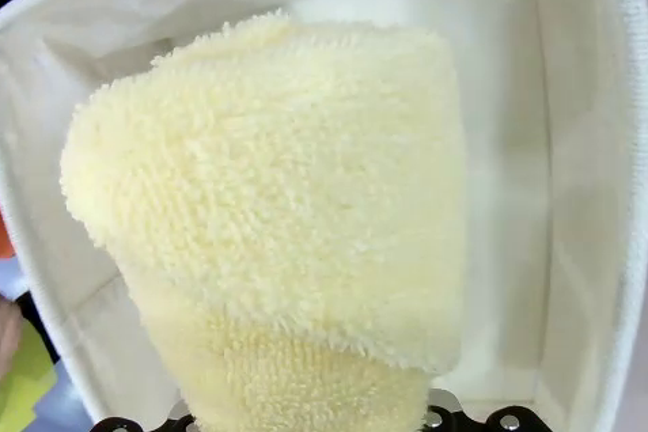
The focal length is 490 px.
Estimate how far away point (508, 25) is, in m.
0.206
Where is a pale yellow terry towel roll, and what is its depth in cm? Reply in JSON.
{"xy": [285, 207], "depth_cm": 7.1}
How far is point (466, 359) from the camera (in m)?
0.292
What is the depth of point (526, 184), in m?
0.236
